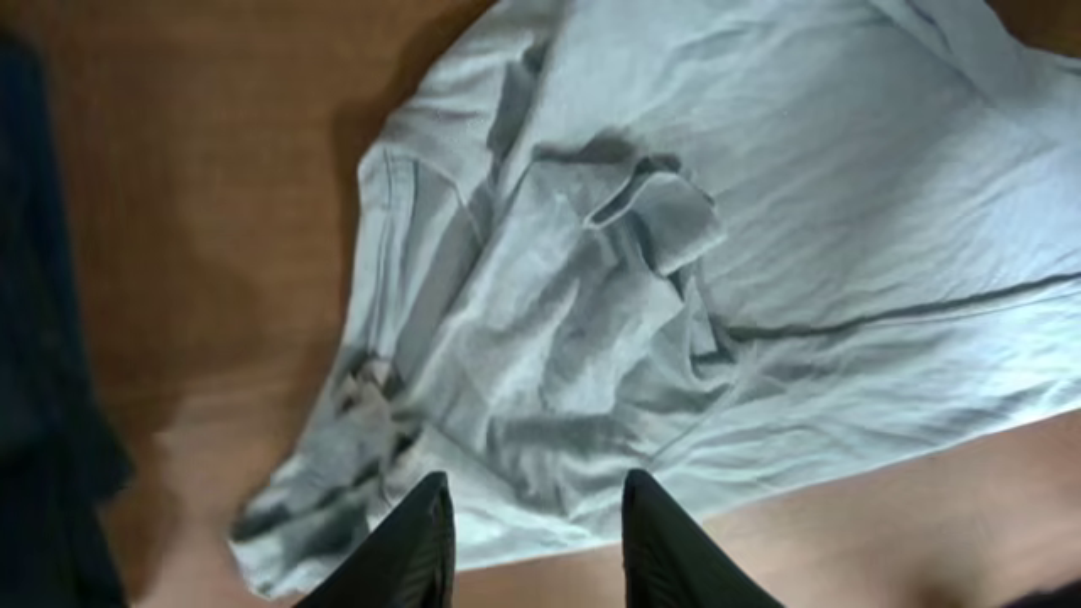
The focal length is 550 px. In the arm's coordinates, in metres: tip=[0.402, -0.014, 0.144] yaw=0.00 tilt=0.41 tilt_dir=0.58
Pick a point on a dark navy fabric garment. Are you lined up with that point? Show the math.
Dark navy fabric garment: pixel (65, 466)
Where the gripper would land: (419, 303)
Error right in the image ≈ -0.110 m
Error up in the image ≈ -0.029 m
Image right, in the arm's axes = (cos(yaw), sin(yaw)) = (cos(0.00), sin(0.00)) = (1.000, 0.000)
Image up, in the arm's axes = (-sin(yaw), cos(yaw)) = (0.000, 1.000)
Move = error right × image right + error up × image up = -0.110 × (1.000, 0.000) + (-0.029) × (0.000, 1.000) = (-0.110, -0.029) m
Target = tip + move = (0.402, -0.014) + (-0.110, -0.029) = (0.292, -0.043) m
Distance to move = √((-0.110)² + (-0.029)²) = 0.114 m
Lined up (within 0.02 m)? 0.114 ≥ 0.02, so no
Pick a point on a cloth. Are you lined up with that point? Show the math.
Cloth: pixel (718, 271)
Where the gripper would land: (419, 303)
Error right in the image ≈ 0.155 m
Error up in the image ≈ 0.005 m
Image right, in the arm's axes = (cos(yaw), sin(yaw)) = (cos(0.00), sin(0.00)) = (1.000, 0.000)
Image up, in the arm's axes = (-sin(yaw), cos(yaw)) = (0.000, 1.000)
Move = error right × image right + error up × image up = 0.155 × (1.000, 0.000) + 0.005 × (0.000, 1.000) = (0.155, 0.005) m
Target = tip + move = (0.402, -0.014) + (0.155, 0.005) = (0.557, -0.009) m
Distance to move = √(0.155² + 0.005²) = 0.155 m
Lined up (within 0.02 m)? 0.155 ≥ 0.02, so no
